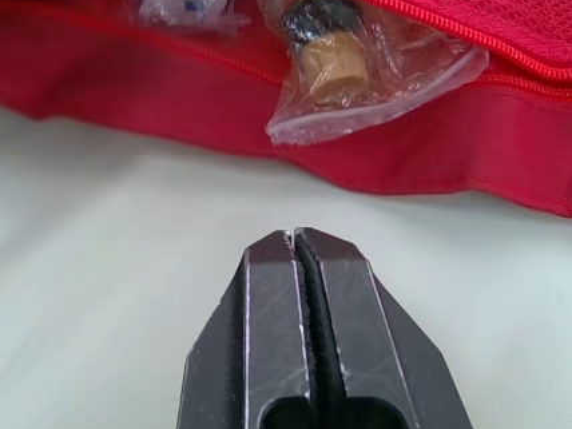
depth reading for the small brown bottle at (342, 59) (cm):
15.0
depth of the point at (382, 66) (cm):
15.4
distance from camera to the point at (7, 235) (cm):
13.7
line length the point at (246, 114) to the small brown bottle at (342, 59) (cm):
3.3
